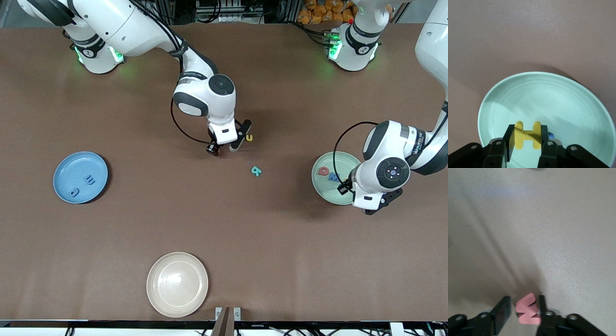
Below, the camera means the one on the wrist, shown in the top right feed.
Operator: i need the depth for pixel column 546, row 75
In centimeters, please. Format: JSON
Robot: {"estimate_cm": 17.0}
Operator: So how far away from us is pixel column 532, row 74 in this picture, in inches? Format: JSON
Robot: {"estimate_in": 6.7}
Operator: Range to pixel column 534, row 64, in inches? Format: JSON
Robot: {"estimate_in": 7.6}
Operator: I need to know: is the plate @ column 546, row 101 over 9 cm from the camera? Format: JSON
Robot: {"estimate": true}
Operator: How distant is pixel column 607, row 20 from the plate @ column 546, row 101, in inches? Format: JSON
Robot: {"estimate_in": 5.1}
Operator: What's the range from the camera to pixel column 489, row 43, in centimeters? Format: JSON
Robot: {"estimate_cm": 20.6}
